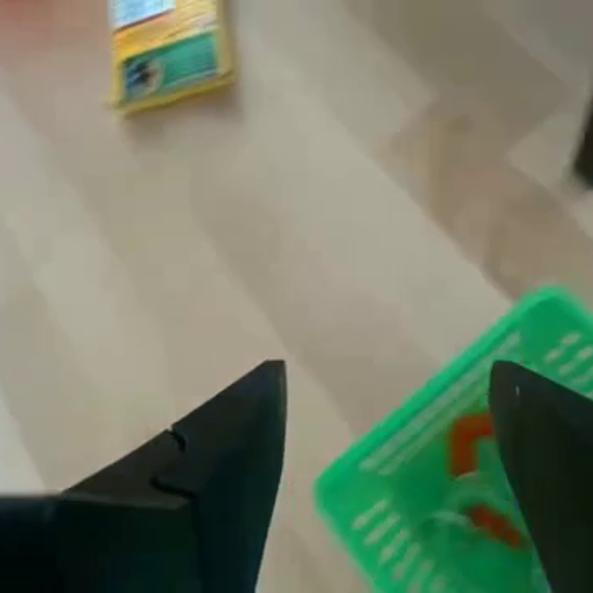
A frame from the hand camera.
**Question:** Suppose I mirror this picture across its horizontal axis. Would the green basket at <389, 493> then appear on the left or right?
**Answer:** Right.

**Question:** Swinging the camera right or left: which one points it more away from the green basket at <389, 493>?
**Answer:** Left.

